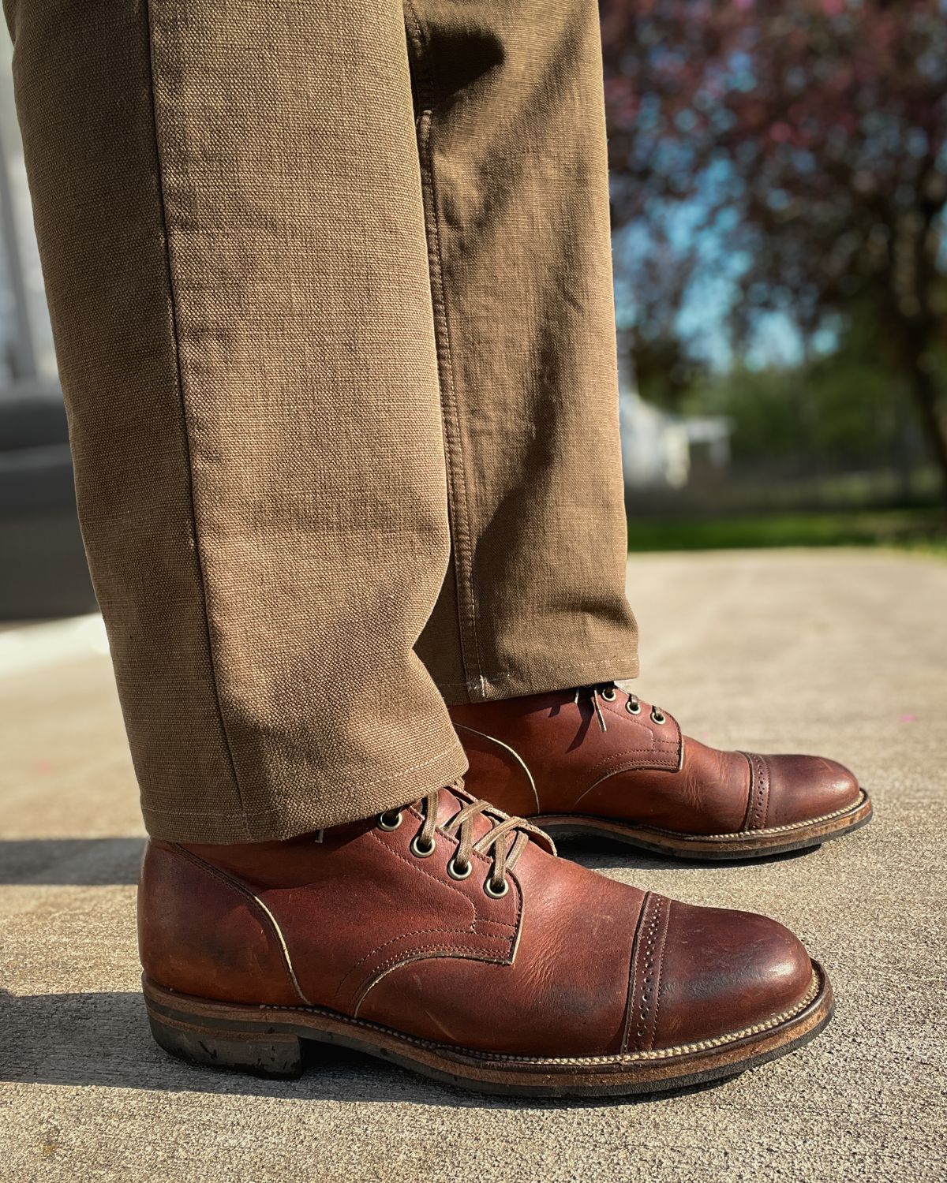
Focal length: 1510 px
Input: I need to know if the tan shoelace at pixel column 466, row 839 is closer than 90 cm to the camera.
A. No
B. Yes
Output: B
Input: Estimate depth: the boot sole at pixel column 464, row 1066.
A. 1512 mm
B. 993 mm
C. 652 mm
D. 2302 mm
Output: C
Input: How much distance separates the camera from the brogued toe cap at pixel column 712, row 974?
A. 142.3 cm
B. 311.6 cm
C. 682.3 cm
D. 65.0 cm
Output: D
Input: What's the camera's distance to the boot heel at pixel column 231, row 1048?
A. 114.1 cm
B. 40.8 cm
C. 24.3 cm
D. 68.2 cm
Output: D
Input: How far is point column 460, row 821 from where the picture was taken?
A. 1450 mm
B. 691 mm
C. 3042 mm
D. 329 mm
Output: B
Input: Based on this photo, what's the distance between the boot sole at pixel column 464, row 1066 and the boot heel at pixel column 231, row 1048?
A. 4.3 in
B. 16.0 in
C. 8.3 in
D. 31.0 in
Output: A
